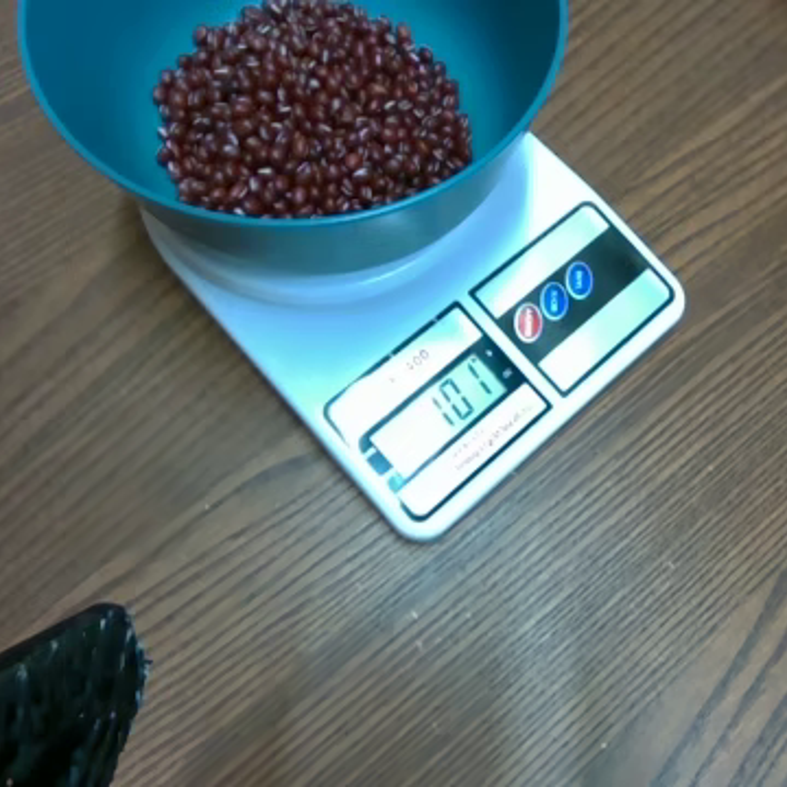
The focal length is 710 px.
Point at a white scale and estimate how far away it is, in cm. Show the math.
Pixel: (433, 357)
Endpoints: (277, 389), (550, 153)
Span in the image = √((550 − 277)² + (389 − 153)²) = 361 px
Real span ≈ 14.9 cm
Depth = focal length × real span / span in the image = 710 × 14.9 / 361 = 29.3 cm
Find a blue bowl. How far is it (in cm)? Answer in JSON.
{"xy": [99, 44], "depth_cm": 24.0}
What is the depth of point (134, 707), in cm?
9.6
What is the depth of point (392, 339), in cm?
26.9
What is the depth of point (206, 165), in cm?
25.8
